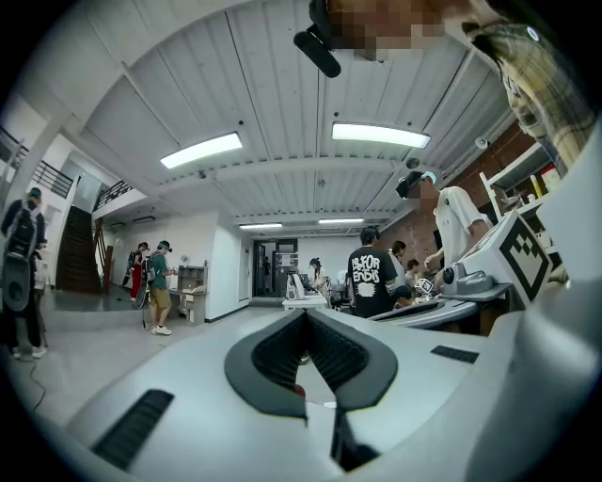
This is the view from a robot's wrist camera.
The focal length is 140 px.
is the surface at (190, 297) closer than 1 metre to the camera No
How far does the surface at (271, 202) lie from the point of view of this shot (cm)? 338.7 centimetres
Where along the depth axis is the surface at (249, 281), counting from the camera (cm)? 473.5 centimetres
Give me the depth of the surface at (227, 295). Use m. 3.441 metres
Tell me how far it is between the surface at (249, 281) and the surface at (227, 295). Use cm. 130.5 centimetres
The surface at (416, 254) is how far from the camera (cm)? 293.3 centimetres
